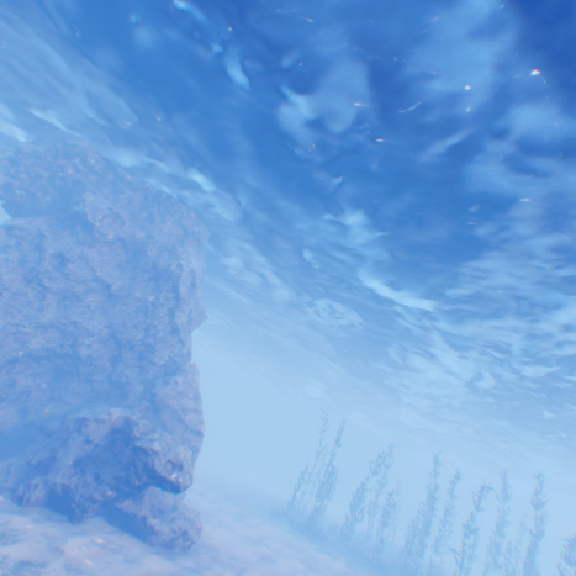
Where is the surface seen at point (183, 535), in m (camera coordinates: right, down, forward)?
(-3.43, 8.23, 13.03)

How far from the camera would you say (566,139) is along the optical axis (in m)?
9.07

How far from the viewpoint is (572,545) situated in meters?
19.7

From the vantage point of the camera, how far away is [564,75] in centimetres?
796

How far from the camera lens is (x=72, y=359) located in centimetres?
1601

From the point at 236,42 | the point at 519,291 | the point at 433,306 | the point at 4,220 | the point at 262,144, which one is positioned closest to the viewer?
the point at 236,42

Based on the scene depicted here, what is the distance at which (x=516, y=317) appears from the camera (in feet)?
54.7

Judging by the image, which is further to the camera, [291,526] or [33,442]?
[291,526]

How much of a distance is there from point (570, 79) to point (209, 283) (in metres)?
25.0

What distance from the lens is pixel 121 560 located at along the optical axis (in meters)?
10.2

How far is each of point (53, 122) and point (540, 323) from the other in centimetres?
2301

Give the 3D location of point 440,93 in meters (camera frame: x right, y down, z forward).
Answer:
(3.70, -4.66, 9.42)

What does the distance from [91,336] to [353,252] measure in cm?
1136

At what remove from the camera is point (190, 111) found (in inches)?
544

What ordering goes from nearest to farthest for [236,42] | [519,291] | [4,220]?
[236,42], [519,291], [4,220]

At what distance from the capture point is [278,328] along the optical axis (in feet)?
109

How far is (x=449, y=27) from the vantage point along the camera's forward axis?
320 inches

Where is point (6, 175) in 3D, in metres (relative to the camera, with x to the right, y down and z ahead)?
(-11.76, -4.68, 17.43)

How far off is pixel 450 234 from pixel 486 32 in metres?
6.91

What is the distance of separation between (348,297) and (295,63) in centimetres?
1358

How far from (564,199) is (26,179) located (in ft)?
66.5

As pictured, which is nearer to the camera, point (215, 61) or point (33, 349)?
point (215, 61)

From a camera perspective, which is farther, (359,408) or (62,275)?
(359,408)
